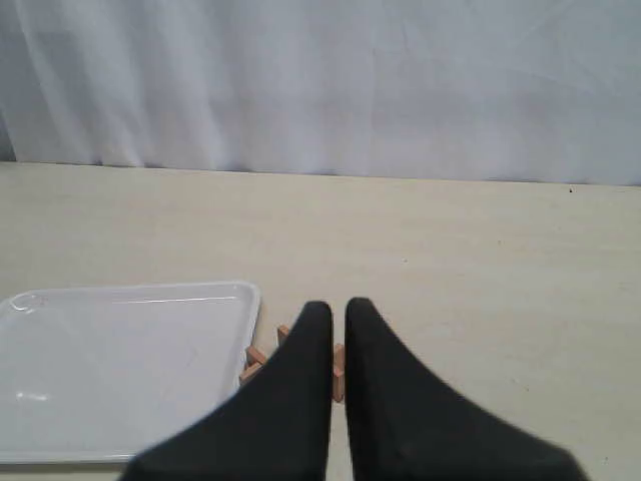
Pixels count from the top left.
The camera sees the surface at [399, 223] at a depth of 0.59 m.
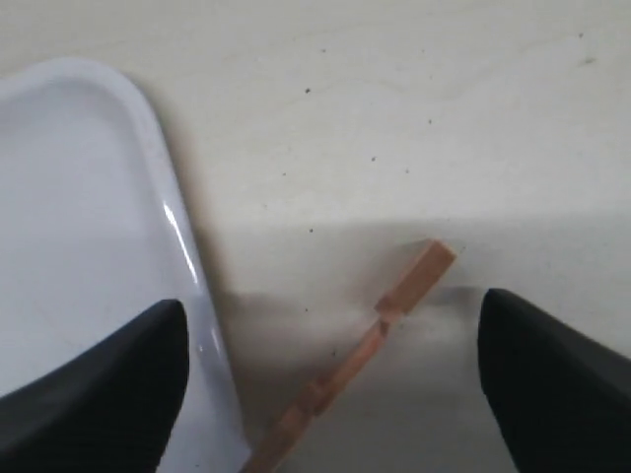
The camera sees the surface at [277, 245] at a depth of 0.15 m.
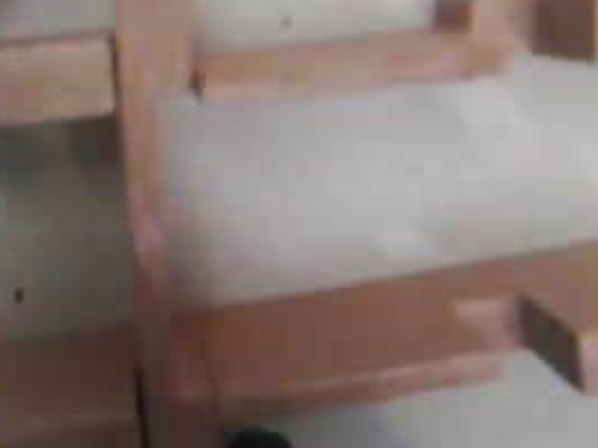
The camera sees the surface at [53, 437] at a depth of 0.09 m.
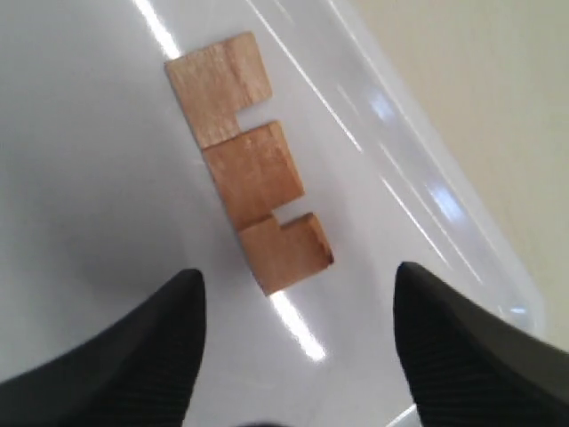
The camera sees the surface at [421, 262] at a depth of 0.16 m.
